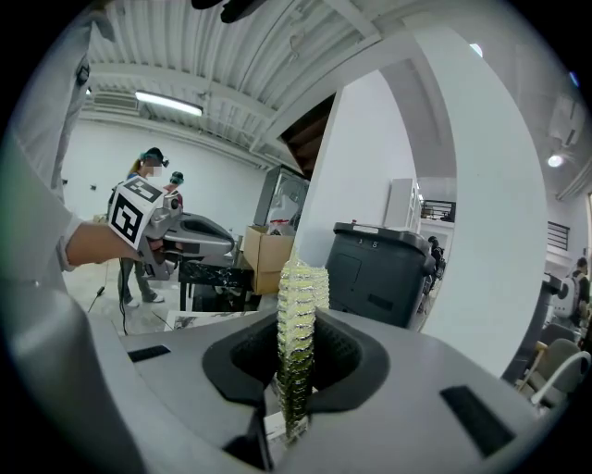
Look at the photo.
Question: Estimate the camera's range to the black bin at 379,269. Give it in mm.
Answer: 606 mm.

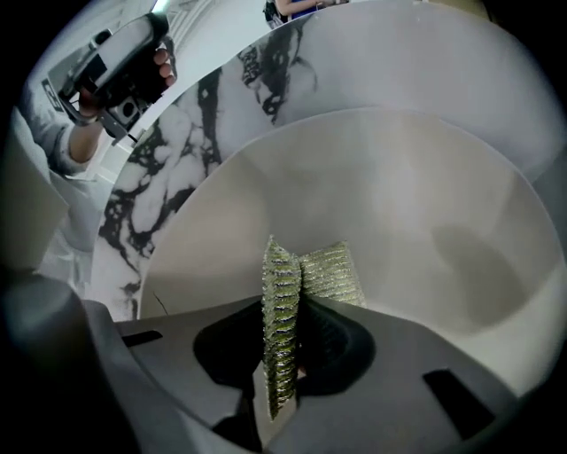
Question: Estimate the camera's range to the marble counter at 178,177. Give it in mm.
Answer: 78 mm.

